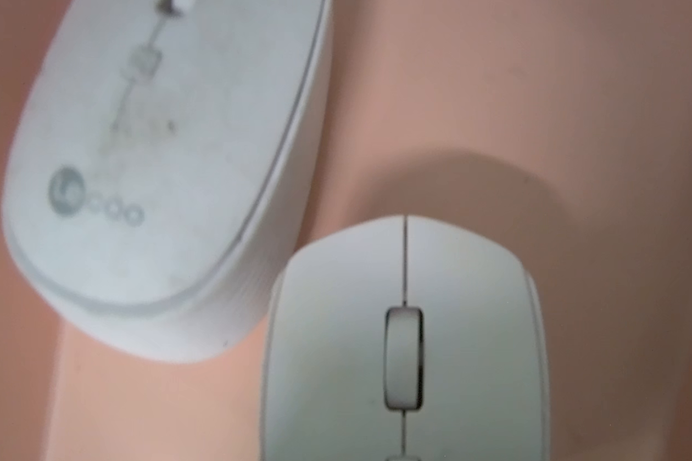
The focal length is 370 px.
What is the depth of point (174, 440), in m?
0.107
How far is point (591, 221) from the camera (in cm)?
9.9
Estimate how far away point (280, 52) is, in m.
0.075
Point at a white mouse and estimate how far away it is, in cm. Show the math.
Pixel: (406, 434)
Endpoints: (262, 409), (548, 409)
Apparent size = 548 - 262 = 286 px
Actual size ≈ 5.4 cm
Distance = focal length · actual size / apparent size = 370 · 5.4 / 286 = 7.0 cm
